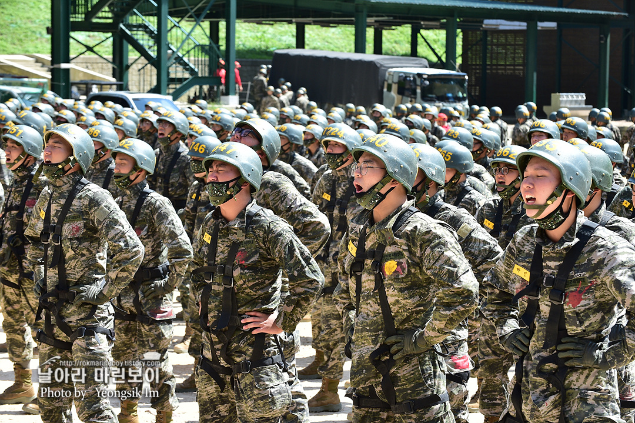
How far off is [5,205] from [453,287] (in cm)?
888

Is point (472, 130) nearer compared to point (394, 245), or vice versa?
point (394, 245)

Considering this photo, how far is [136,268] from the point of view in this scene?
1183 cm

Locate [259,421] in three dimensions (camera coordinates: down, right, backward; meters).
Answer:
(1.31, -0.36, -10.27)

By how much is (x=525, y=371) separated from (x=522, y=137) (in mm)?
36748

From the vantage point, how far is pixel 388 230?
31.0 ft

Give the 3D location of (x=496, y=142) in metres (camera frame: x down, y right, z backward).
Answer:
(-0.95, 2.48, -22.69)

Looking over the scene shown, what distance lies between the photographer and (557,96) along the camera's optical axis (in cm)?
7562

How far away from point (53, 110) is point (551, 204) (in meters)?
32.2

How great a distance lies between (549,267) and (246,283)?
2.27 metres

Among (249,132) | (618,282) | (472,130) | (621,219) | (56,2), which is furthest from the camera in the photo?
(56,2)

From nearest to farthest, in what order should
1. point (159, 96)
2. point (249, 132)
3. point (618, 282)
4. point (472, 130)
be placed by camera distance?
point (618, 282), point (249, 132), point (472, 130), point (159, 96)

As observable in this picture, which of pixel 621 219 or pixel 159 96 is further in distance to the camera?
pixel 159 96

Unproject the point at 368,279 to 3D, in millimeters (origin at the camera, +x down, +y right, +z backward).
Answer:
(395, 301, -9586)

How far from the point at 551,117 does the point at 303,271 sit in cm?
3868

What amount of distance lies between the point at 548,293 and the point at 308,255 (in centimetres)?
201

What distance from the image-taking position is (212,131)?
21734 millimetres

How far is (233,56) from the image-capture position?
65.0 m

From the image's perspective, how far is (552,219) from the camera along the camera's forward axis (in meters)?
8.84

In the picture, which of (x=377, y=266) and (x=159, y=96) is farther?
(x=159, y=96)

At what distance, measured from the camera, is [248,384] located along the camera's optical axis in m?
10.3

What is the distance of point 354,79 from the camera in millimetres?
61812

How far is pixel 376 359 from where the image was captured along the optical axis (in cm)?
935
